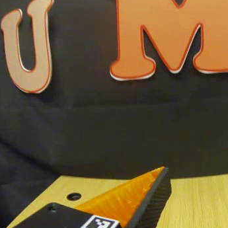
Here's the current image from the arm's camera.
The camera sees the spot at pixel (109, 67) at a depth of 23 in.
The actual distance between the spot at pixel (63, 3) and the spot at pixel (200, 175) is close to 29 in.
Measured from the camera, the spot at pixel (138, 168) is 27 in away.
